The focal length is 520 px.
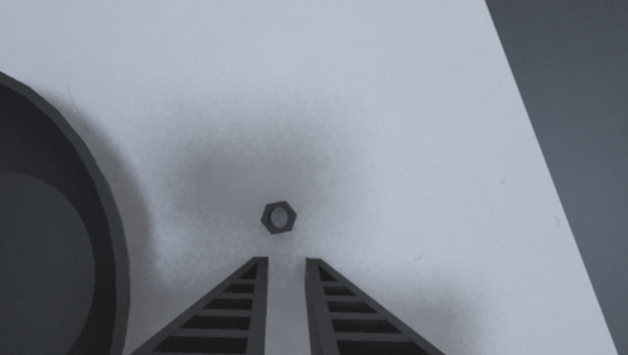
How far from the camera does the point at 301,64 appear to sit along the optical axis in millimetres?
168

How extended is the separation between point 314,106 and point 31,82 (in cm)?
10.6

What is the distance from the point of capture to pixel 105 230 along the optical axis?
0.523 feet

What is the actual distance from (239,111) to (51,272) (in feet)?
0.278

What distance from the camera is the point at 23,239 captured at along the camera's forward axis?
0.577 feet

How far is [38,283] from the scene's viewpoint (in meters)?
0.174

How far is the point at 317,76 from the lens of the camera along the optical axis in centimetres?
16.7

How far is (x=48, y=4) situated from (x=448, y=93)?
0.481 feet

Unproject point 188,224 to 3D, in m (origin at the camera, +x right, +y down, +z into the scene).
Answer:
(-0.042, 0.015, 0.171)

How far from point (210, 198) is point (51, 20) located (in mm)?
91

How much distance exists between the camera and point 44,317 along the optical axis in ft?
0.567

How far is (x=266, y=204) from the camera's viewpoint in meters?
0.162

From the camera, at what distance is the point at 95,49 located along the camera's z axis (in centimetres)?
18.0

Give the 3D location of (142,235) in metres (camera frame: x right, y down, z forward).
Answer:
(-0.058, 0.019, 0.173)
